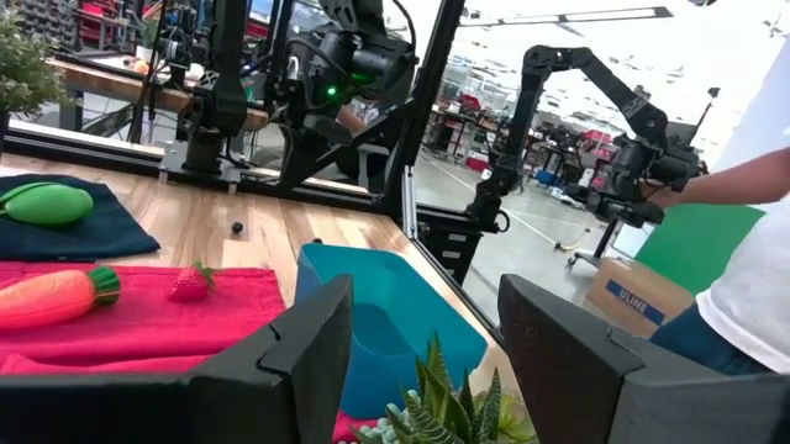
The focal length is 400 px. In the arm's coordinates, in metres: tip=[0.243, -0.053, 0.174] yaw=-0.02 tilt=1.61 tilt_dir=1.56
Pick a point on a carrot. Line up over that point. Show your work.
Carrot: at (47, 300)
Where the gripper would land: below the picture
Gap right in the picture ≈ -0.238 m
Gap up in the picture ≈ 0.169 m
Picture right, in the arm's axes = (cos(yaw), sin(yaw)) = (cos(-0.02), sin(-0.02)) = (1.000, -0.020)
Picture up, in the arm's axes = (-sin(yaw), cos(yaw)) = (0.020, 1.000)
Move = gap right · picture right + gap up · picture up = -0.238 · (1.000, -0.020) + 0.169 · (0.020, 1.000) = (-0.235, 0.174) m
Goal = tip + move = (0.243, -0.053) + (-0.235, 0.174) = (0.008, 0.121) m
Length of the move = √((-0.235)² + 0.174²) = 0.292 m
Lined up to begin with (within 0.02 m)? 0.292 ≥ 0.02, so no
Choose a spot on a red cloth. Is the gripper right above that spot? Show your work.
Red cloth: at (149, 334)
Where the gripper would land: below the picture
Gap right in the picture ≈ -0.168 m
Gap up in the picture ≈ 0.184 m
Picture right, in the arm's axes = (cos(yaw), sin(yaw)) = (cos(-0.02), sin(-0.02)) = (1.000, -0.020)
Picture up, in the arm's axes = (-sin(yaw), cos(yaw)) = (0.020, 1.000)
Move = gap right · picture right + gap up · picture up = -0.168 · (1.000, -0.020) + 0.184 · (0.020, 1.000) = (-0.164, 0.187) m
Goal = tip + move = (0.243, -0.053) + (-0.164, 0.187) = (0.079, 0.134) m
Length of the move = √((-0.164)² + 0.187²) = 0.249 m
Lined up (within 0.02 m)? 0.249 ≥ 0.02, so no
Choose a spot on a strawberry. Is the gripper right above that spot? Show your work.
Strawberry: at (193, 285)
Where the gripper would land: below the picture
Gap right in the picture ≈ -0.168 m
Gap up in the picture ≈ 0.254 m
Picture right, in the arm's axes = (cos(yaw), sin(yaw)) = (cos(-0.02), sin(-0.02)) = (1.000, -0.020)
Picture up, in the arm's axes = (-sin(yaw), cos(yaw)) = (0.020, 1.000)
Move = gap right · picture right + gap up · picture up = -0.168 · (1.000, -0.020) + 0.254 · (0.020, 1.000) = (-0.163, 0.257) m
Goal = tip + move = (0.243, -0.053) + (-0.163, 0.257) = (0.080, 0.204) m
Length of the move = √((-0.163)² + 0.257²) = 0.304 m
Lined up (within 0.02 m)? 0.304 ≥ 0.02, so no
